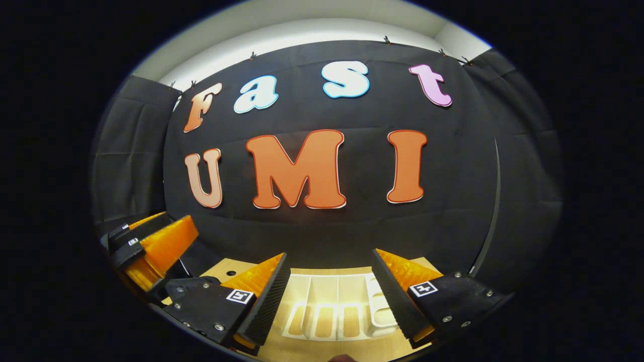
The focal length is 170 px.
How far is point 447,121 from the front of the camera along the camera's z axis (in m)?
0.483

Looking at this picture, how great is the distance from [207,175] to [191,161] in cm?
15.1

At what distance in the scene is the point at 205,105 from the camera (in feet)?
1.885

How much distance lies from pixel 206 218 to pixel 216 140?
1.530 feet

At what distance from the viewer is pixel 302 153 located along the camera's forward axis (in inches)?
21.45

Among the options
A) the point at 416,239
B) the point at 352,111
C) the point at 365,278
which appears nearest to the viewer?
the point at 365,278

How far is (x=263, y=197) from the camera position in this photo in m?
0.601

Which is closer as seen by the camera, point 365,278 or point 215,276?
point 365,278

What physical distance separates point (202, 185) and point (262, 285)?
78.7 cm

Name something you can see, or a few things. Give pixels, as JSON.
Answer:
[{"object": "bookshelf", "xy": [336, 314]}]

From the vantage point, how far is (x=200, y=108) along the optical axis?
58.0 centimetres

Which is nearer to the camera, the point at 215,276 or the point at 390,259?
the point at 390,259

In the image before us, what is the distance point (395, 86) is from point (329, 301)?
0.940 m

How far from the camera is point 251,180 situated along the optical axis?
594mm

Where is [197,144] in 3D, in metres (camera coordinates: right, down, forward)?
(-0.616, -0.231, 0.602)

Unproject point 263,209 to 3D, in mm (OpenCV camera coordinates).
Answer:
(-239, 112, 623)

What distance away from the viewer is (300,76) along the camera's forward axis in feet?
1.712

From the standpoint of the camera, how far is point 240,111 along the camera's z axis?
564 millimetres
